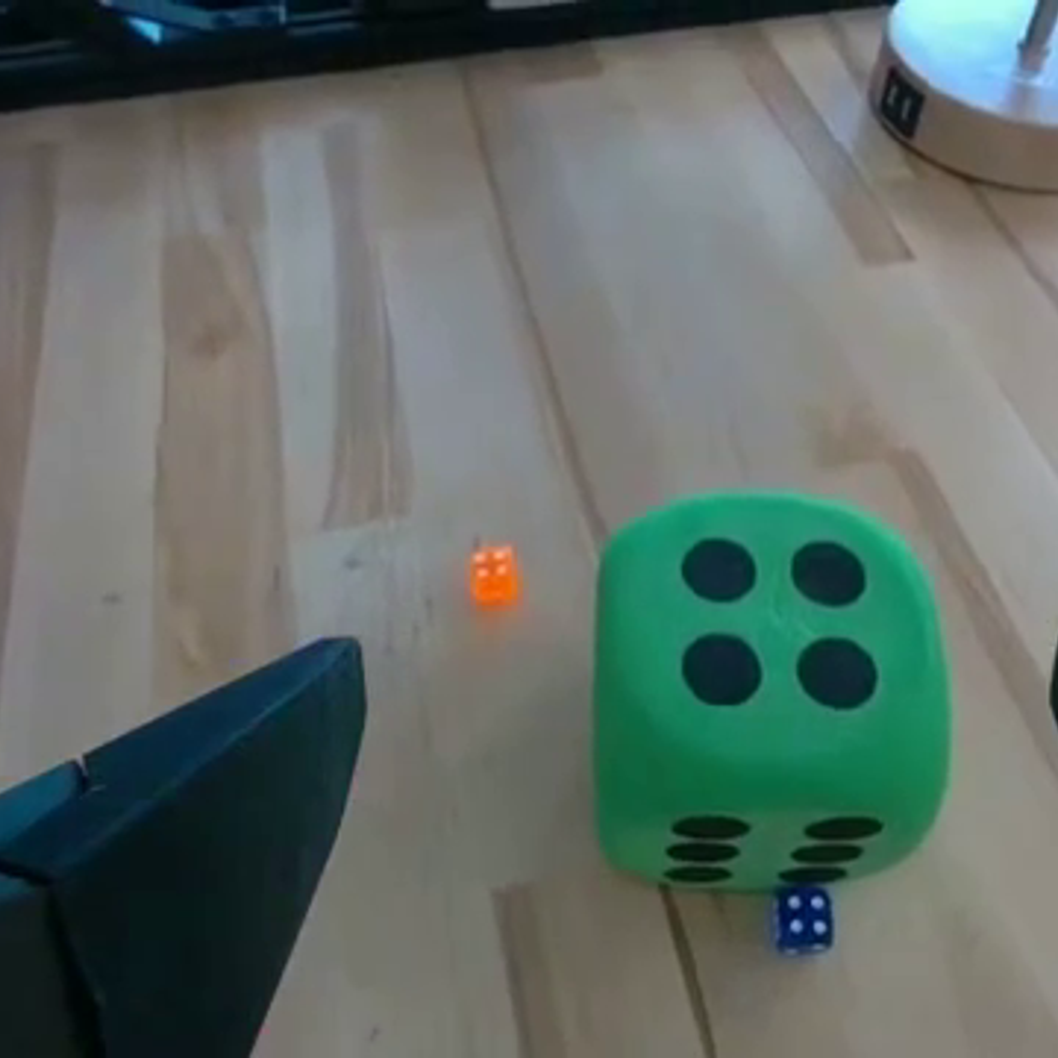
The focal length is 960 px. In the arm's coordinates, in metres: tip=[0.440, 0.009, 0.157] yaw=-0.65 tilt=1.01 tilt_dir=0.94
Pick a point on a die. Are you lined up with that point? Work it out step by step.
Die: at (768, 721)
Spot straight below the gripper: (702, 992)
Error right in the image ~ 0.014 m
Error up in the image ~ 0.037 m
Image right, in the arm's axes = (cos(yaw), sin(yaw)) = (cos(-0.65), sin(-0.65)) = (0.796, -0.605)
Image up, in the arm's axes = (-sin(yaw), cos(yaw)) = (0.605, 0.796)
Move = error right * image right + error up * image up = 0.014 * (0.796, -0.605) + 0.037 * (0.605, 0.796) = (0.034, 0.021) m
New position = tip + move = (0.440, 0.009) + (0.034, 0.021) = (0.474, 0.030) m
Distance to move = sqrt(0.034**2 + 0.021**2) = 0.040 m
Lined up (within 0.02 m)? 0.040 >= 0.02, so no
